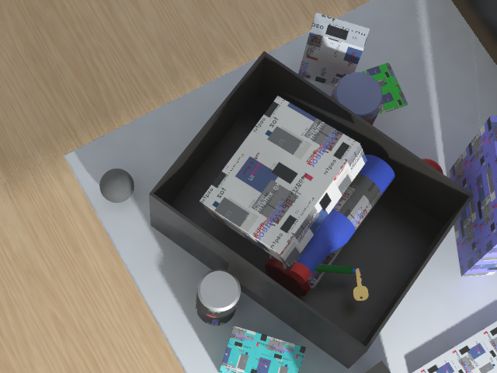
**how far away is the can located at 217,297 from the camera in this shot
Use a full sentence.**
The can located at 217,297 is at a depth of 1.64 m.

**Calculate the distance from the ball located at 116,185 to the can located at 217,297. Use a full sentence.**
The actual distance between the ball located at 116,185 and the can located at 217,297 is close to 0.26 m.

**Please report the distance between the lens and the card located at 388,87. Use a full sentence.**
The camera sees the card located at 388,87 at a depth of 1.90 m.

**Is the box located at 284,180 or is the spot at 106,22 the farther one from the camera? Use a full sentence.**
Of the box located at 284,180 and the spot at 106,22, the camera is farther from the spot at 106,22.

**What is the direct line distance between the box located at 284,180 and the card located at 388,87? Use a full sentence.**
The straight-line distance between the box located at 284,180 and the card located at 388,87 is 0.37 m.

